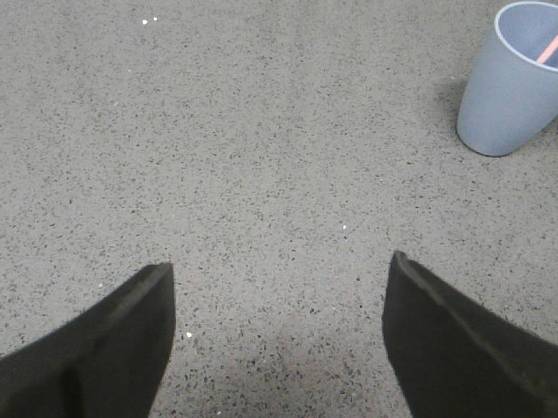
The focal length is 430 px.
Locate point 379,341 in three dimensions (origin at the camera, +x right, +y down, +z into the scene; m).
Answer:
(0.065, 0.085, 0.285)

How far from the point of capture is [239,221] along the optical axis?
0.327 m

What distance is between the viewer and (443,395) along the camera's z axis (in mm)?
87

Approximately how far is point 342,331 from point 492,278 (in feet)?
0.383

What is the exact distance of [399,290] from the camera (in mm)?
107

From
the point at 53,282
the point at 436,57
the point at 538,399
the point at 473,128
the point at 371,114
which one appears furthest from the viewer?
the point at 436,57

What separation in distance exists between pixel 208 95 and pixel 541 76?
263 mm

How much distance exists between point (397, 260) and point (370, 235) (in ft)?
0.713

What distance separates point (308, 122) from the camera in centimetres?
38.2

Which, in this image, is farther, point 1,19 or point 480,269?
point 1,19

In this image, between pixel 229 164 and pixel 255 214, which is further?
pixel 229 164

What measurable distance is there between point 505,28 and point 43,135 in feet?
1.237

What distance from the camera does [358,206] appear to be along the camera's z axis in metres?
0.338

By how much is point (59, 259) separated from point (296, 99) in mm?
235

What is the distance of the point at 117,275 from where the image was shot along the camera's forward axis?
0.990 feet

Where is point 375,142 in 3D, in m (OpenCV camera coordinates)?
(0.084, -0.058, 0.373)

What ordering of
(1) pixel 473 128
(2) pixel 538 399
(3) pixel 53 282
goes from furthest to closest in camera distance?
1. (1) pixel 473 128
2. (3) pixel 53 282
3. (2) pixel 538 399

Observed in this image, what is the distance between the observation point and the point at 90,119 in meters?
0.373

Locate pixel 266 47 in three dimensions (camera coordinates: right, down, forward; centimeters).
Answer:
(-1.3, -16.4, 43.2)

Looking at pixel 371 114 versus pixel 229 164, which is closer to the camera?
pixel 229 164

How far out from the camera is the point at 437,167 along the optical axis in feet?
1.185

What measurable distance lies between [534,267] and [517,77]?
0.445 ft

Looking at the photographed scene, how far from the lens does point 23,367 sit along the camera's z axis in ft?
0.219
